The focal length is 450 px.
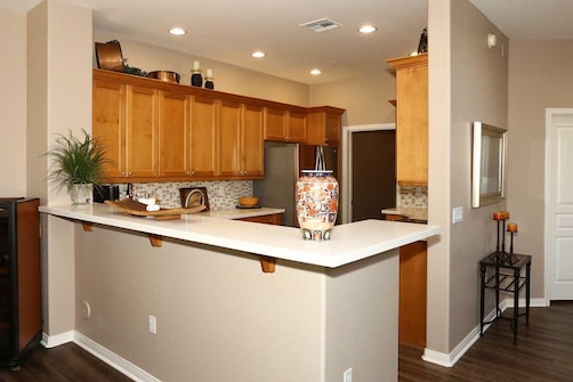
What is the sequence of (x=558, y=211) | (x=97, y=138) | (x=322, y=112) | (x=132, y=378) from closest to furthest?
(x=132, y=378), (x=97, y=138), (x=558, y=211), (x=322, y=112)

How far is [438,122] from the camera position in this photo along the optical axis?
3200 mm

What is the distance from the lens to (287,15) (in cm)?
374

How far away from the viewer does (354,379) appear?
2.23m

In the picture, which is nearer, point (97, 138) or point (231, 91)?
point (97, 138)

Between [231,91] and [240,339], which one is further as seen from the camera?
[231,91]

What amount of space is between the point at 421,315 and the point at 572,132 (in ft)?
9.06

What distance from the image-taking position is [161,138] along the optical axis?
14.2 feet

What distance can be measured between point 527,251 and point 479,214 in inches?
53.9

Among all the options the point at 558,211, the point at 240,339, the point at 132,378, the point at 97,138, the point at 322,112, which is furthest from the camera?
the point at 322,112

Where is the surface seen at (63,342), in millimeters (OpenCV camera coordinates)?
(-1775, 1206, 3507)

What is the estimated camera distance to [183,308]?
2629 millimetres

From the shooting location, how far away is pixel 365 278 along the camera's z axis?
2266 millimetres

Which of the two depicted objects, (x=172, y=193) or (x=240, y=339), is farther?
(x=172, y=193)

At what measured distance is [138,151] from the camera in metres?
4.10

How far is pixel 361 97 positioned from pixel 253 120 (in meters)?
1.77

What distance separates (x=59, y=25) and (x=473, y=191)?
11.4 ft

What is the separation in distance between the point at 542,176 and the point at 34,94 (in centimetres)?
488

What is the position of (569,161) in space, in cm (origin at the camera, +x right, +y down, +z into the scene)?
(292, -31, 483)

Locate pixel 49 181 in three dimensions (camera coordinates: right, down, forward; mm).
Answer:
(-1843, -70, 3379)

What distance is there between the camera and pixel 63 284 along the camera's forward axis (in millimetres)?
3512

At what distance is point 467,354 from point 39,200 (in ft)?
11.5

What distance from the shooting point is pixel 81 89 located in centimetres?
351
